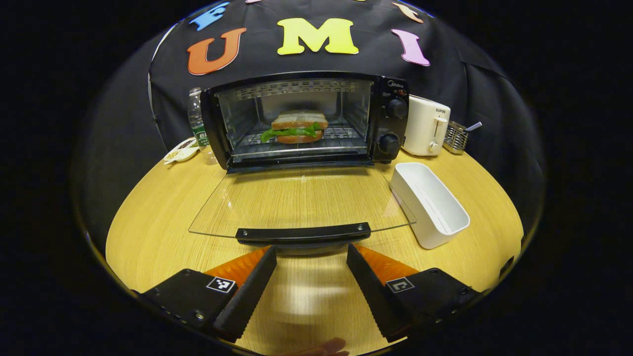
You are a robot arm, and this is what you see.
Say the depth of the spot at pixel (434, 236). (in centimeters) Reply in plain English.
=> In this image, the depth of the spot at pixel (434, 236) is roughly 12.7 cm.
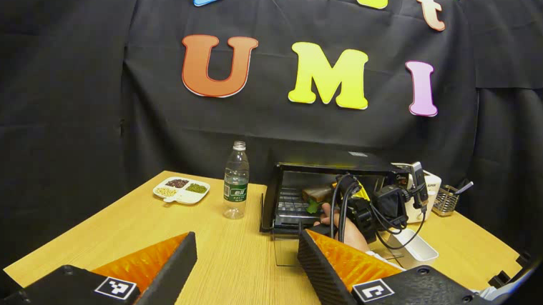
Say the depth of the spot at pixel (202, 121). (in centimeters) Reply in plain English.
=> In this image, the depth of the spot at pixel (202, 121) is roughly 83.5 cm.
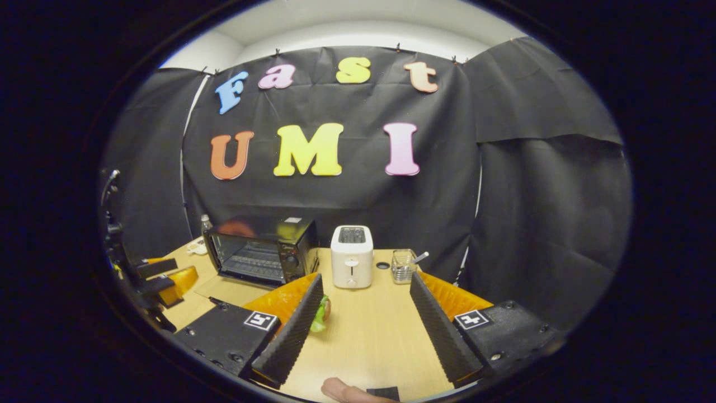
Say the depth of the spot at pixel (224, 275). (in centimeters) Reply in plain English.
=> In this image, the depth of the spot at pixel (224, 275) is roughly 41.4 cm.
